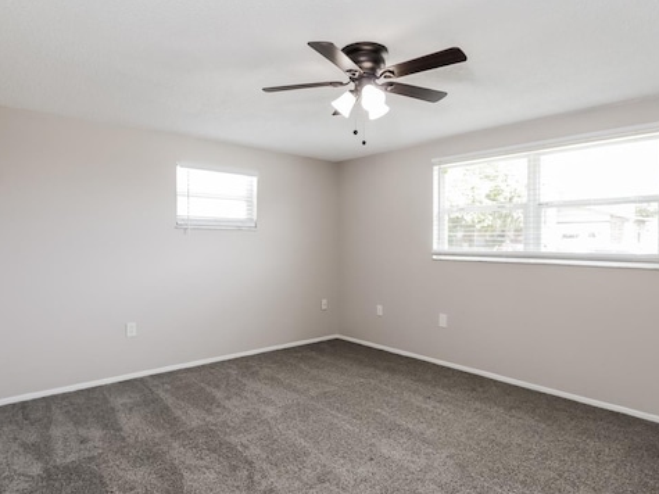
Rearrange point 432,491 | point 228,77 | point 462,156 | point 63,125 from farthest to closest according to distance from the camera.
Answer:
point 462,156 > point 63,125 > point 228,77 > point 432,491

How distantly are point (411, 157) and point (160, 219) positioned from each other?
2.64 m

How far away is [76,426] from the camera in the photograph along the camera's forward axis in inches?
113

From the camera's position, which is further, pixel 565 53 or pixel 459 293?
pixel 459 293

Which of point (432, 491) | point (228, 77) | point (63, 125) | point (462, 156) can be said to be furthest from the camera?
point (462, 156)

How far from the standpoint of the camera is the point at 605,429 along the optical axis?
295cm

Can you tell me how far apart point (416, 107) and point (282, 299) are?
2680mm

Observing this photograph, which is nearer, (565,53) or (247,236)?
(565,53)

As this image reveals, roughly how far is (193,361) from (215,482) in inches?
87.3

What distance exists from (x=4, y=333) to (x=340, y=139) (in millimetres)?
3290

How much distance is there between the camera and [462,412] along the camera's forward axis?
126 inches

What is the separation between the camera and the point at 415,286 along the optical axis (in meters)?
4.69

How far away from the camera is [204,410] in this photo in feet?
10.5

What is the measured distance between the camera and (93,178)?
3703 millimetres

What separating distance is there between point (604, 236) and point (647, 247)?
0.28 metres

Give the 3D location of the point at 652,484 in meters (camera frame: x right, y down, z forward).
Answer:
(1.66, 1.22, 2.28)

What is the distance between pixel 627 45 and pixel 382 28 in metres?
1.33

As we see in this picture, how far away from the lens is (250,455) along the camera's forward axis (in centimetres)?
252

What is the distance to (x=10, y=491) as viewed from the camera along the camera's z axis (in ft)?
6.97

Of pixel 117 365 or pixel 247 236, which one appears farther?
pixel 247 236

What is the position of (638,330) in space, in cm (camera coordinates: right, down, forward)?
(223, 61, 321)

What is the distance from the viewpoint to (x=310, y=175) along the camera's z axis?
530 centimetres

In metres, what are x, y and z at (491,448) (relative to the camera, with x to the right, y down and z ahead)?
(0.97, 1.21, 2.65)
